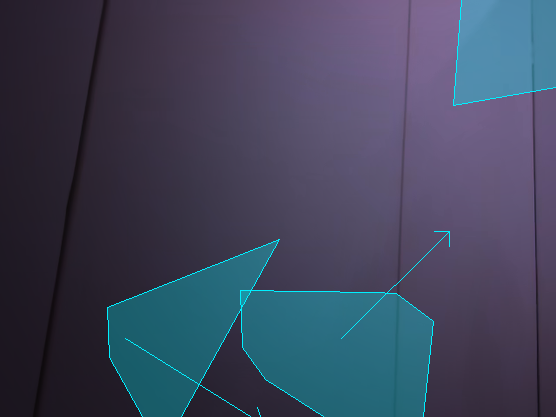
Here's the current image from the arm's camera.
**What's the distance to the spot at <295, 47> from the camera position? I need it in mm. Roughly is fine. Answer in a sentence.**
The camera is 556 millimetres from the spot at <295, 47>.

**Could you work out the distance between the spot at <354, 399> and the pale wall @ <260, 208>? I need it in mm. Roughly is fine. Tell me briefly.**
Best guess: 232 millimetres.

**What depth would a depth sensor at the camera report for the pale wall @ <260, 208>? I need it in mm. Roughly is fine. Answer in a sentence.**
The camera is 501 millimetres from the pale wall @ <260, 208>.

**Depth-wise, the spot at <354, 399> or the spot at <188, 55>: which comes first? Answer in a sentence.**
It looks like the spot at <188, 55> is nearer.

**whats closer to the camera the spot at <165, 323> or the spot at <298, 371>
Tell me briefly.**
The spot at <165, 323>.

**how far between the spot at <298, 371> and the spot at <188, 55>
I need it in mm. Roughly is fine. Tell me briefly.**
About 311 millimetres.

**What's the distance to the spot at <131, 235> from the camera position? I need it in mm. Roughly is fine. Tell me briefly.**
411 millimetres or so.

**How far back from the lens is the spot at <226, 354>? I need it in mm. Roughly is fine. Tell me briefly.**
Maybe 459 millimetres.

